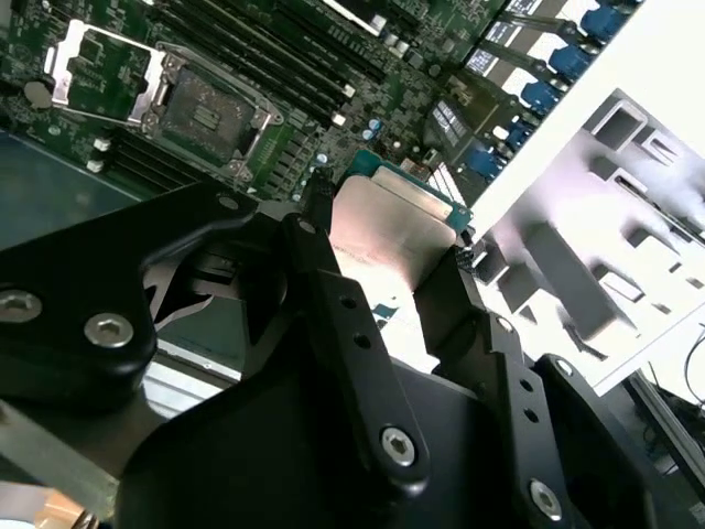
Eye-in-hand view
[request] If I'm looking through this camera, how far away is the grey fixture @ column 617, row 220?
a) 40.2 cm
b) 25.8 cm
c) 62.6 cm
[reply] a
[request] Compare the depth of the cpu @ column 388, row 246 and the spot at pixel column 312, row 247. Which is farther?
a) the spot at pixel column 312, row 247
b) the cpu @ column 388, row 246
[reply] b
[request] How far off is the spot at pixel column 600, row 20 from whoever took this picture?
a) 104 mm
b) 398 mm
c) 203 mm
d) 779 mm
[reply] c
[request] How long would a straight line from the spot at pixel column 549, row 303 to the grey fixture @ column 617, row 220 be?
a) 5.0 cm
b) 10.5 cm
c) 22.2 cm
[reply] b
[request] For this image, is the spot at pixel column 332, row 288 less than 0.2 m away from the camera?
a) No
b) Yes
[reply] b
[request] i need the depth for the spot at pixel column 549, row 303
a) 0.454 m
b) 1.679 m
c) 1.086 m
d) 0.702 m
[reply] a
